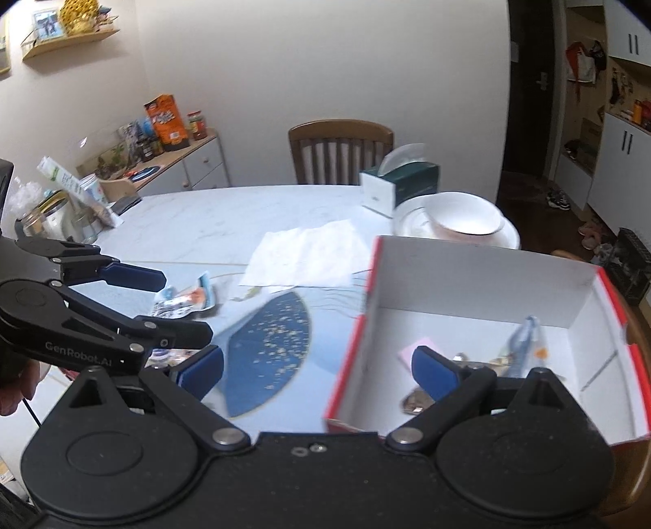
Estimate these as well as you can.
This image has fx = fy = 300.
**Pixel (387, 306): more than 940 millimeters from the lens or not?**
no

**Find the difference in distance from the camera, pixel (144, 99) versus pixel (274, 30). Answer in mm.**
205 millimeters

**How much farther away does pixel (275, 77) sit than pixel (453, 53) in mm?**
212 millimeters

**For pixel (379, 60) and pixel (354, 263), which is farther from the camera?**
pixel (379, 60)

